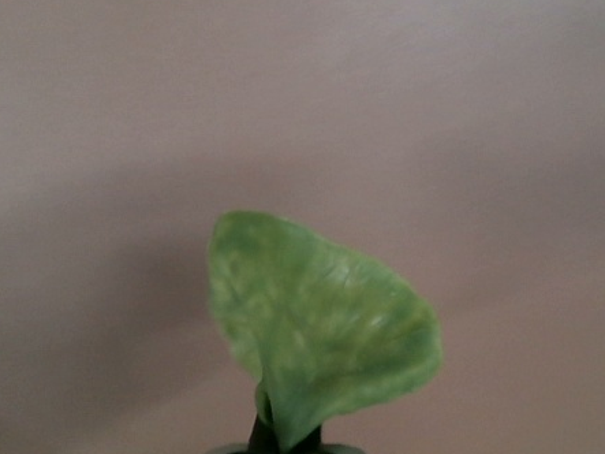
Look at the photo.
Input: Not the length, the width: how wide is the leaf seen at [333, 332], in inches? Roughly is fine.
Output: 2 inches
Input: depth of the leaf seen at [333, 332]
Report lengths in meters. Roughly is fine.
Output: 0.13 meters
